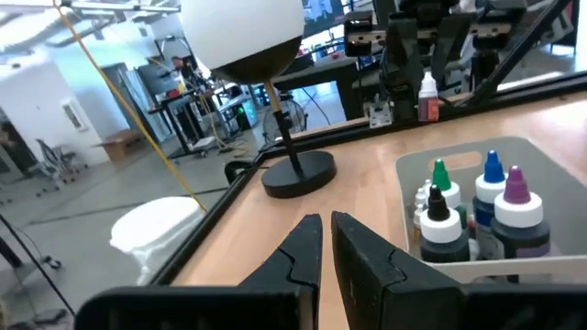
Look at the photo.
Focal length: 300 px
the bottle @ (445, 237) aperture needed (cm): 3
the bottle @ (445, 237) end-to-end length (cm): 5
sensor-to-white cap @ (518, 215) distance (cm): 21
